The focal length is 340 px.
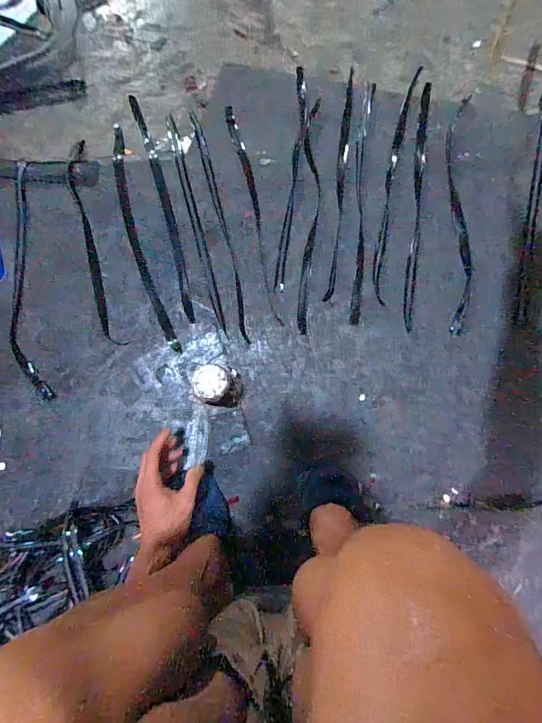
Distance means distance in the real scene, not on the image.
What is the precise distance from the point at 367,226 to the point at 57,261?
577mm

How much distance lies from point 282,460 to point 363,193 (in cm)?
50.8

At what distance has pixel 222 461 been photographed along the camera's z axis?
0.601 meters

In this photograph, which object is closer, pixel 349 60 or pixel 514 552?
pixel 514 552

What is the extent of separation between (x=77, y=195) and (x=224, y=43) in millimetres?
456

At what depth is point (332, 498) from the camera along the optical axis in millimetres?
596

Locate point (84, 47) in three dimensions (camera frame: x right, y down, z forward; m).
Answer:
(-0.395, -0.667, 0.665)

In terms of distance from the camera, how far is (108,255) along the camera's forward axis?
0.613 m

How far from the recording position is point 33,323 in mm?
588

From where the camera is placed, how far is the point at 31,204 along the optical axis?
599mm

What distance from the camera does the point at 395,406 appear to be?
2.013 ft

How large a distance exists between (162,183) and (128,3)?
1.489 ft

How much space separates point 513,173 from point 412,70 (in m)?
0.292

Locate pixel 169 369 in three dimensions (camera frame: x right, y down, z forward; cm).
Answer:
(-18.2, 1.3, 60.5)

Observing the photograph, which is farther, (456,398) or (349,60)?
(349,60)

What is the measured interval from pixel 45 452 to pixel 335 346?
536 millimetres

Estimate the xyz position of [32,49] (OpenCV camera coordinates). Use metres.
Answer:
(-0.503, -0.660, 0.656)

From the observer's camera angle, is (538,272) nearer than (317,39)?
Yes

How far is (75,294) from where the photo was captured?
0.607 m

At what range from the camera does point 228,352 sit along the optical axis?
0.623 metres

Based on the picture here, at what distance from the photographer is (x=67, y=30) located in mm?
662
